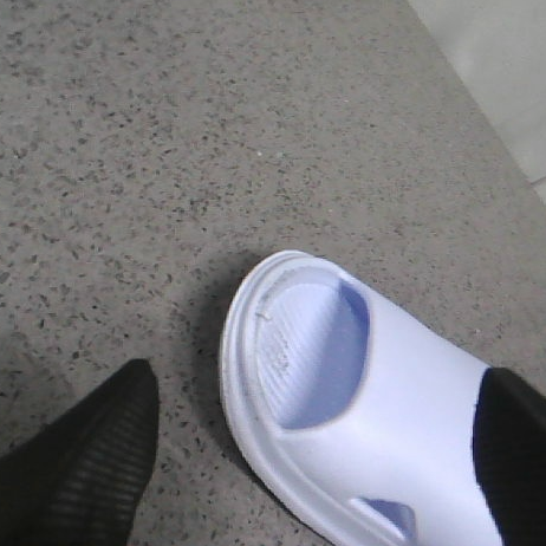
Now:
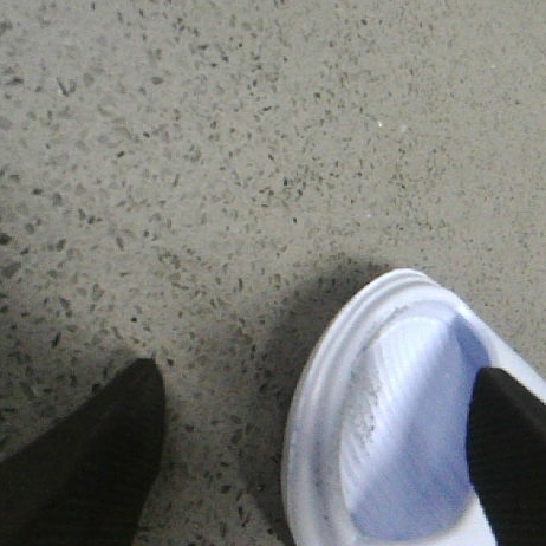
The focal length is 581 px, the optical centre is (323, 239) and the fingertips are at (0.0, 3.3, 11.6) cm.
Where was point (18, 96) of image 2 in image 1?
out of view
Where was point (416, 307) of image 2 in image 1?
[302, 272]
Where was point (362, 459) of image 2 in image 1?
[280, 385]
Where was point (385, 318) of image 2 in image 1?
[278, 280]
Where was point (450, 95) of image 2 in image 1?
[314, 126]
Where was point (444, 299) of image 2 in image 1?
[325, 266]
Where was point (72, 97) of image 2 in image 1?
[25, 159]
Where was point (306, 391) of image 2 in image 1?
[227, 333]
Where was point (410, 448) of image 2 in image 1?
[318, 377]
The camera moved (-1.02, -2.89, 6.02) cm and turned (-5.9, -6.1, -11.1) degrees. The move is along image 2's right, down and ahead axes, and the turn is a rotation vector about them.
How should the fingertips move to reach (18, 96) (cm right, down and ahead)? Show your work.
In image 1: out of view, so can't triangulate
Depth by eye ≈ 12.2 cm
Right of the camera = (x − centre x) × depth / focal length = (18 − 323) × 12.2 / 581 = -6.4 cm
Down from the camera = (y − centre y) × depth / focal length = (96 − 239) × 12.2 / 581 = -3.0 cm
Offset = (right, down, depth) − fingertips = (-6.4, -3.0, 12.2) − (0.0, 3.3, 11.6) = (-6.4, -6.3, 0.6) cm
Between the fingers? no
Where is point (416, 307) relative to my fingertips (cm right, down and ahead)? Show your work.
In image 1: (302, 272)
Lens distortion: small
With the camera's turn undone = (302, 272) rotated by (5.9, 6.1, 11.1) degrees = (363, 214)
Disparity in y = 214 − 307 = -93 px
Pixels from centre = 214 − 239 = -25 px
Depth = (focal length × move down − pixels from centre × move ahead) / disparity = (581 × (-2.89) − (-25) × 6.02) / (-93) = (-1679.09 − (-150.5)) / (-93) = -1528.59 / (-93) = 16.4 cm
Right of the camera = (x − centre x) × depth / focal length = (416 − 323) × 16.4 / 581 = 2.6 cm
Down from the camera = (y − centre y) × depth / focal length = (307 − 239) × 16.4 / 581 = 1.9 cm
Offset = (right, down, depth) − fingertips = (2.6, 1.9, 16.4) − (0.0, 3.3, 11.6) = (2.6, -1.4, 4.8) cm
Between the fingers? no
